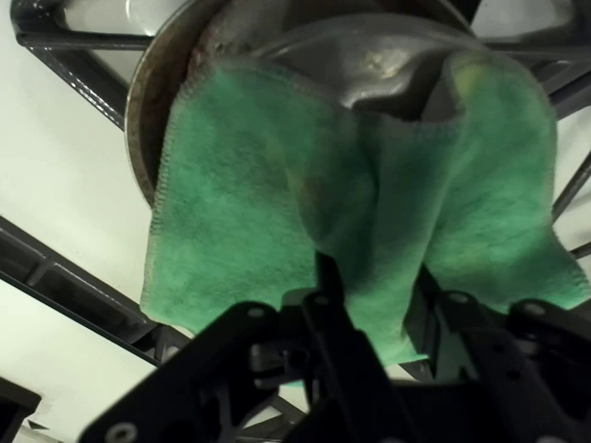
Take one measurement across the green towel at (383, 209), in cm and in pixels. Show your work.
Real size ≈ 13.2 cm
Endpoints: (153, 216), (550, 204)
Size in the image = √((550 − 153)² + (216 − 204)²) = 397 px
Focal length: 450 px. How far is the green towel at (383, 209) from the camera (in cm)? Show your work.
Distance from the camera = focal length × real size ÷ size in the image = 450 × 13.2 ÷ 397 = 15.0 cm
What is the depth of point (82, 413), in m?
0.51
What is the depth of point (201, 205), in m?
0.15
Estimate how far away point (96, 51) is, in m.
0.27
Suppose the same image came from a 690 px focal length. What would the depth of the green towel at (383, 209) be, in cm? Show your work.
Distance from the camera = focal length × real size ÷ size in the image = 690 × 13.2 ÷ 397 = 22.9 cm
